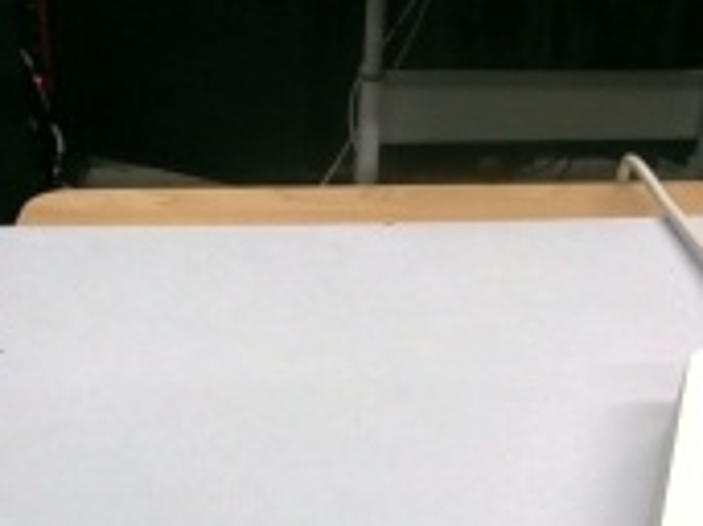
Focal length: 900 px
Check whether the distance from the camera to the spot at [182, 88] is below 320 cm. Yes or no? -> Yes.
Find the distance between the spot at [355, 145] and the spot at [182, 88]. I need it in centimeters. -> ~46.9 cm
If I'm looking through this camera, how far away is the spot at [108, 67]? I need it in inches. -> I'd say 81.9 in.
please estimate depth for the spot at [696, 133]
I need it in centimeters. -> Roughly 202.4 cm.
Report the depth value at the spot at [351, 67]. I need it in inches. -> It's roughly 81.9 in from the lens.
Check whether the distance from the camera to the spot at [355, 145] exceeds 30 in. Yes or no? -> Yes.
